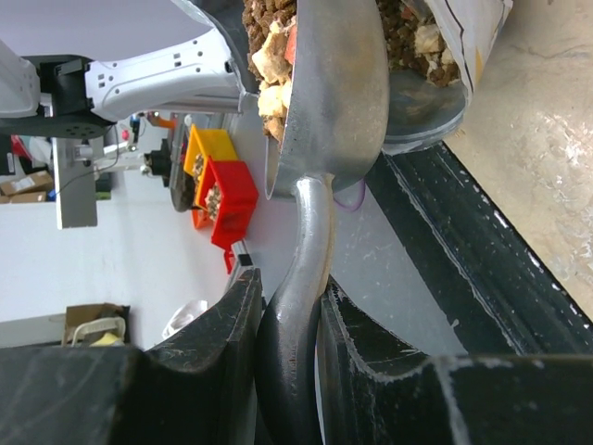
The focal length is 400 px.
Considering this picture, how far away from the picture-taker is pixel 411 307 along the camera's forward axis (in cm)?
44.2

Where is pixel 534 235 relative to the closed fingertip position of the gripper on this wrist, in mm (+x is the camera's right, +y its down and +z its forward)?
(194, -17, 175)

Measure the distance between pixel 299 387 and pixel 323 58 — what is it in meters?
0.097

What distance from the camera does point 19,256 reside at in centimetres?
244.3

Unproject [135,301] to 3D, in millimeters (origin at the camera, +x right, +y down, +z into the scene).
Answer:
(-999, 492, 2477)

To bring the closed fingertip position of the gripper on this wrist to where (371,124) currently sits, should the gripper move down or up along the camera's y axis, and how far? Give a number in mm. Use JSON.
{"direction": "up", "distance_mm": 61}

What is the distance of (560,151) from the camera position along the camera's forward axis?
0.301m

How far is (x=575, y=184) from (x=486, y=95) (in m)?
0.109

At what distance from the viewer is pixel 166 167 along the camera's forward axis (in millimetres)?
1652

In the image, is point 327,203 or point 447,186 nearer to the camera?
point 327,203

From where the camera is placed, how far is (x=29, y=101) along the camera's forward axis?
1.510 feet

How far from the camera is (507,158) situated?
1.113ft

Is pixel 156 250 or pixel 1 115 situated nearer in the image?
pixel 1 115

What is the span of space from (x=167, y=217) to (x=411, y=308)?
268.1 cm

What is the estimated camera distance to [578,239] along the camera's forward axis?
294 mm

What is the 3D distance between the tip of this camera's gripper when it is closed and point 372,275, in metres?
0.369

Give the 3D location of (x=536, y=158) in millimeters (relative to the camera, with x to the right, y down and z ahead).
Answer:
(189, -50, 318)

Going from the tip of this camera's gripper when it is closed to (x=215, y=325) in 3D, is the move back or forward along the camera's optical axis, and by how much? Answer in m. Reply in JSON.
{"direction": "back", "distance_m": 0.056}

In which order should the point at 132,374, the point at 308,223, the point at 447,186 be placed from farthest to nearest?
the point at 447,186
the point at 308,223
the point at 132,374

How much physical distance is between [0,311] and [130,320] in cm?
69.6

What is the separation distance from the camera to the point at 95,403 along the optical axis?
0.032 meters

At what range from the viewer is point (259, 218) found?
0.804 m

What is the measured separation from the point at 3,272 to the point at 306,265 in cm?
285.0

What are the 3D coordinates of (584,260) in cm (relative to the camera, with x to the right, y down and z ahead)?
(20.9, 2.7, 29.1)

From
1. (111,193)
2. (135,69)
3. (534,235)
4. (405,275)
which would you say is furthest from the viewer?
(111,193)

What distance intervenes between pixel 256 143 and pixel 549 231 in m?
0.589

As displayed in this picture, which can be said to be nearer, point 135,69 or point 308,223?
point 308,223
